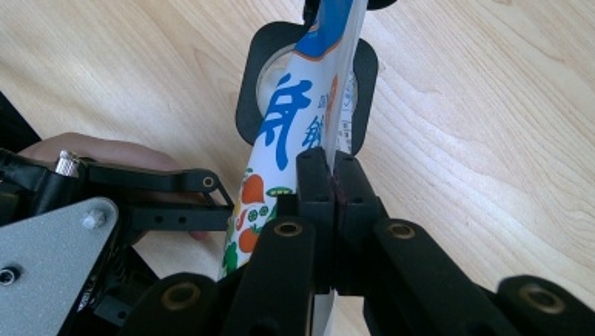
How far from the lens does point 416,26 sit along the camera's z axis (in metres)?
0.28

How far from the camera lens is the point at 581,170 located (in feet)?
0.91

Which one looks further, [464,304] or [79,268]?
[79,268]

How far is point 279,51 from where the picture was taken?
18.8cm

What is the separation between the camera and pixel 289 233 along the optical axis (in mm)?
74

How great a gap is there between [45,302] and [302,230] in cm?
8.1

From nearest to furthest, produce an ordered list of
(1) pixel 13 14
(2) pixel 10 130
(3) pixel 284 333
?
(3) pixel 284 333, (1) pixel 13 14, (2) pixel 10 130

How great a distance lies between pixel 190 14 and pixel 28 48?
13.3 cm

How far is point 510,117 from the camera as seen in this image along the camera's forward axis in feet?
0.91

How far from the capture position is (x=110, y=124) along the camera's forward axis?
0.27 meters

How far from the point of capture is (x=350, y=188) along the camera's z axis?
3.43 inches

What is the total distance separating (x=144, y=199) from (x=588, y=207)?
336 millimetres

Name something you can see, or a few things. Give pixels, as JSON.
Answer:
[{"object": "pouch", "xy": [279, 125]}]

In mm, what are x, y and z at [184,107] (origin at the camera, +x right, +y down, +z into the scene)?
(-91, -49, 269)

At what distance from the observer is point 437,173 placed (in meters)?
0.27

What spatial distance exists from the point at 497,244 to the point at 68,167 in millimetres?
298

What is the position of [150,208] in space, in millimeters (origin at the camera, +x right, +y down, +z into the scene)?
(-64, 18, 146)

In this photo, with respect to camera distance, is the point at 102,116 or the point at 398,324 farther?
the point at 102,116
